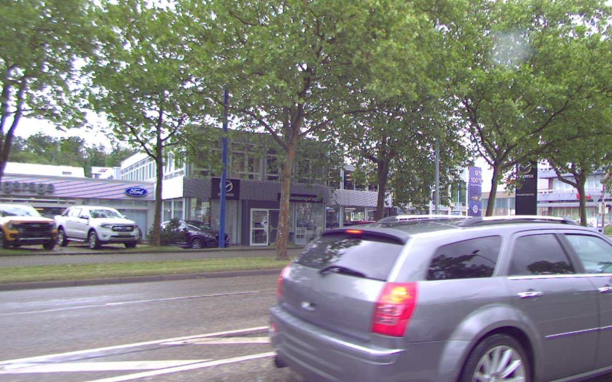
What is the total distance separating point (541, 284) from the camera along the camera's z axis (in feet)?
10.9

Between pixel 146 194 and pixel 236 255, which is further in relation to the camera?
pixel 146 194

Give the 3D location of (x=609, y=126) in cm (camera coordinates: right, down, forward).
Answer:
(1277, -259, 1874)

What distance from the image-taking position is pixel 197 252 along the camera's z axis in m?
17.4

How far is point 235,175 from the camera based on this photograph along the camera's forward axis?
28.4 meters

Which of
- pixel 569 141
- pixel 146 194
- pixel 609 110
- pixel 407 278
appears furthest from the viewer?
pixel 146 194

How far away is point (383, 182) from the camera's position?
2596 centimetres

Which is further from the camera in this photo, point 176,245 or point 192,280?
point 176,245

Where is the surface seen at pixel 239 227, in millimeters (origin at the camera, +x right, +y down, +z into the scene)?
(-4262, 2309, 28469)

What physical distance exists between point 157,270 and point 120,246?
770cm

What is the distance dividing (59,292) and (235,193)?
19.5 m

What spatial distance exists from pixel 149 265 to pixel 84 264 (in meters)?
1.83

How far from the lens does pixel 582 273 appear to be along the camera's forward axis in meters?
3.68

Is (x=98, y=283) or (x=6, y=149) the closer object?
(x=98, y=283)

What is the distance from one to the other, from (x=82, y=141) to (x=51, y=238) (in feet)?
13.6

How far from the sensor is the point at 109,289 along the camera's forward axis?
9.19 metres

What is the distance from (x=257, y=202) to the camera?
28181 mm

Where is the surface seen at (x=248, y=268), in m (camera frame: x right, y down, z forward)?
(-1.70, 2.22, 13.03)

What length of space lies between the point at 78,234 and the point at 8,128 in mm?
6499

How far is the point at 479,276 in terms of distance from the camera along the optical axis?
3053 millimetres

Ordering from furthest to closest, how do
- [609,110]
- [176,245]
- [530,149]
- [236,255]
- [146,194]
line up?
[146,194], [530,149], [609,110], [176,245], [236,255]

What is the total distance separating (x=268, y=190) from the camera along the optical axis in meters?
29.4

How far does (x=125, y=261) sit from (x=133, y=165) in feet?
91.7
